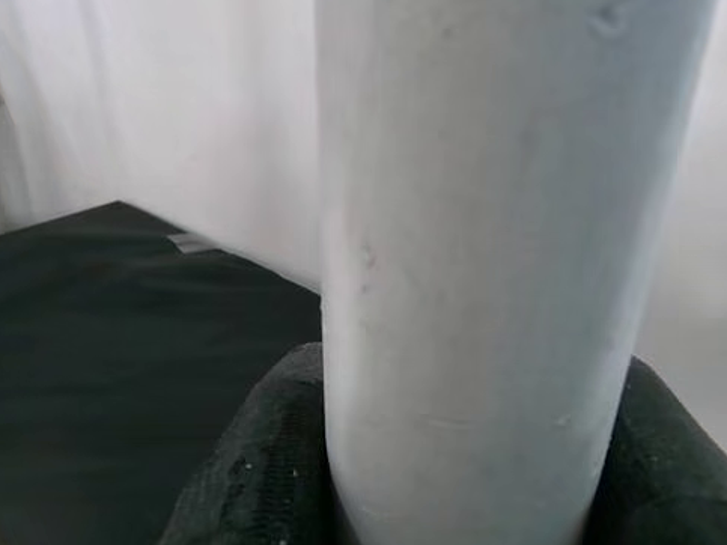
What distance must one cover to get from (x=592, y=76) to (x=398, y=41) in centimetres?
1.8

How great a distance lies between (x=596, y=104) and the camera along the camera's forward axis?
55 millimetres

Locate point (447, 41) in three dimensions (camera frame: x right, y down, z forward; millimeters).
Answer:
(8, -21, 55)

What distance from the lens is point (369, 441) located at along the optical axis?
0.198 ft

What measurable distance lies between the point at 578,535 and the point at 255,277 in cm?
74.8

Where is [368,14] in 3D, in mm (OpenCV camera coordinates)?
(0, -24, 57)

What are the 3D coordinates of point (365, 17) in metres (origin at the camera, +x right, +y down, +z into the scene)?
(0.000, -0.024, 0.058)

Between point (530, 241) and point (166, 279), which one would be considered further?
point (166, 279)

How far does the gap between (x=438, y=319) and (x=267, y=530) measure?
0.026 m

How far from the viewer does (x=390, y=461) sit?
2.34 inches

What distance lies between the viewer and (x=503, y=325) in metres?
0.054

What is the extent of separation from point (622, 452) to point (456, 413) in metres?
0.022

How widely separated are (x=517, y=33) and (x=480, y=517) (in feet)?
0.150

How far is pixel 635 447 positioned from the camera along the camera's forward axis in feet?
0.206

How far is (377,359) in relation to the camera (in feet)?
0.188

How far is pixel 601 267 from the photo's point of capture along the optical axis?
0.181ft

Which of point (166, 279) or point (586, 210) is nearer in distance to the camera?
point (586, 210)

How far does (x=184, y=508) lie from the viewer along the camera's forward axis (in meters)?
0.062

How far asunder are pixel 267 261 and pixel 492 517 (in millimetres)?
803

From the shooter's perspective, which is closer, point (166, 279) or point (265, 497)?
point (265, 497)

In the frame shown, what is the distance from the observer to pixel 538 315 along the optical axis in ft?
0.176
